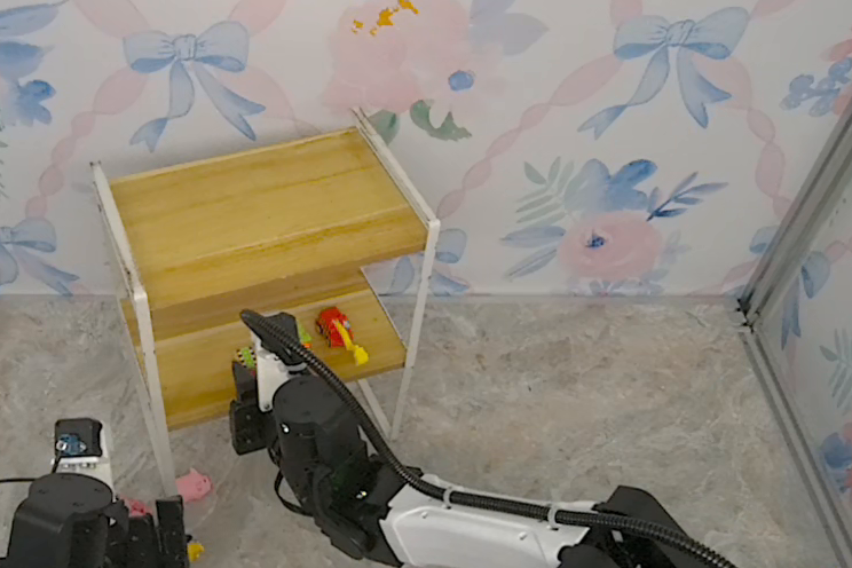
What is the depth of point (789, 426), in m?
1.124
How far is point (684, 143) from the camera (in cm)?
107.2
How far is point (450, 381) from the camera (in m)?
1.148
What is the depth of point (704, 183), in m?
1.123
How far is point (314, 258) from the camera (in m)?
0.808
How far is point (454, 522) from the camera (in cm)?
64.7
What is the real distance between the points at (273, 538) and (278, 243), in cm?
36.1
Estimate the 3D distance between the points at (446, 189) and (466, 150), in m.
0.062
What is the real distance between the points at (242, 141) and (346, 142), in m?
0.185
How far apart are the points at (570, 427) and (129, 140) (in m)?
0.668
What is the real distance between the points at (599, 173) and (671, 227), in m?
0.148
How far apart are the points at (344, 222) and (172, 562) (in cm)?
36.6
